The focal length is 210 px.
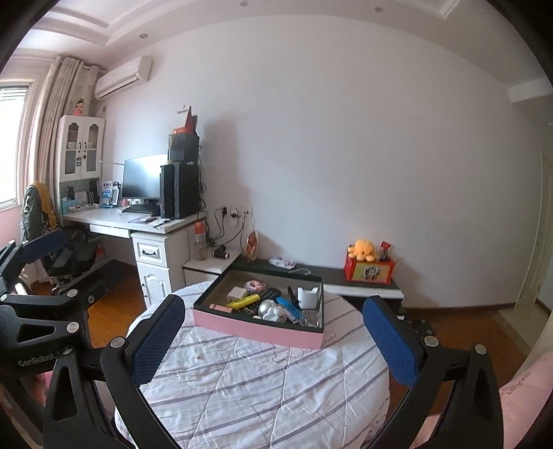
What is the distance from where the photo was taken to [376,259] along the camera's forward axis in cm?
130.4

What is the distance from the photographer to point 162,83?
4.609ft

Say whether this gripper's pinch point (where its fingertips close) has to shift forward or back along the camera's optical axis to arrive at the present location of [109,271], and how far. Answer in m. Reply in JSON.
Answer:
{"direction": "back", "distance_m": 0.024}

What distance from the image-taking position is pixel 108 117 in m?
1.578

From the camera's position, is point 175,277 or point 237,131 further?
point 237,131

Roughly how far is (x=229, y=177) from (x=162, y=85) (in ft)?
3.916

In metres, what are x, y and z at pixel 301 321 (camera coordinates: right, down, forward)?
(0.067, 0.192, 0.453)

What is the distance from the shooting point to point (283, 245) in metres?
1.570

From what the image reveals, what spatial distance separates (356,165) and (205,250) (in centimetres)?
120.1

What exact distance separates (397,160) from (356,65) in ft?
2.669

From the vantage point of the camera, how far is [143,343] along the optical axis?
67 mm

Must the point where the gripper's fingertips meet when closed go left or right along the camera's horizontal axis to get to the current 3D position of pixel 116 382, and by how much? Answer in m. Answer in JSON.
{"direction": "left", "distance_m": 0.052}

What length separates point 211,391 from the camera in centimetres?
26.7

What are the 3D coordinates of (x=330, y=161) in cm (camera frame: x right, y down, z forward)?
(40.3, -51.9, 137.2)

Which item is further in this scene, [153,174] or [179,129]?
[153,174]

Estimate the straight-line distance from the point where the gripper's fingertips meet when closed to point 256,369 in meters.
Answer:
0.285

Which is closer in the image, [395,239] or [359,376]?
[359,376]

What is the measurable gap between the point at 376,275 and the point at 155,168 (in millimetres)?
1807

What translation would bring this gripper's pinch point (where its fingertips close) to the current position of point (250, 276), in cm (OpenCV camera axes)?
(-6.4, 8.1, 49.6)

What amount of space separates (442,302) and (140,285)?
286.1cm

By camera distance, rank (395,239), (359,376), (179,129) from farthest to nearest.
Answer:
(395,239)
(179,129)
(359,376)

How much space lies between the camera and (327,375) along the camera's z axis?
0.313 meters

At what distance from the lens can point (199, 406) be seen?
0.233 meters

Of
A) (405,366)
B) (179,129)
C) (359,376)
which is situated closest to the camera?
(405,366)

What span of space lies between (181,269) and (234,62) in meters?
1.655

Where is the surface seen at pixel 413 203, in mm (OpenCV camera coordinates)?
(1054, -249, 1325)

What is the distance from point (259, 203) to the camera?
1524 mm
